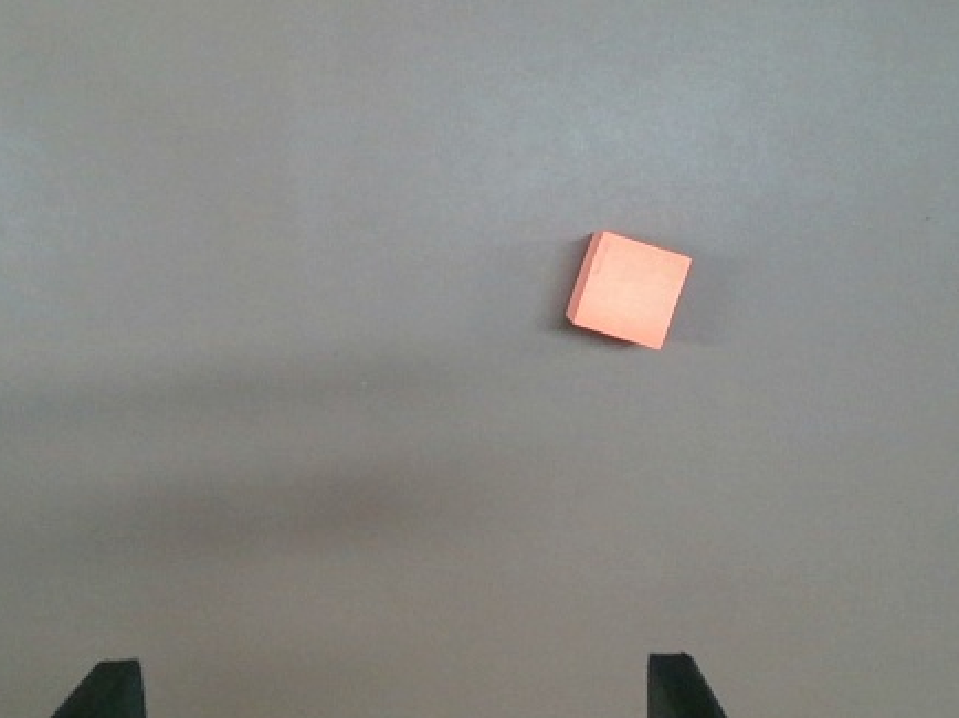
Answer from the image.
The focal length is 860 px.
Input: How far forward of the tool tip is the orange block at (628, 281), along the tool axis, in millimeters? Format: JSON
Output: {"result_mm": 405}
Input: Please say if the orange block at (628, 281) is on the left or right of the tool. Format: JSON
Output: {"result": "right"}
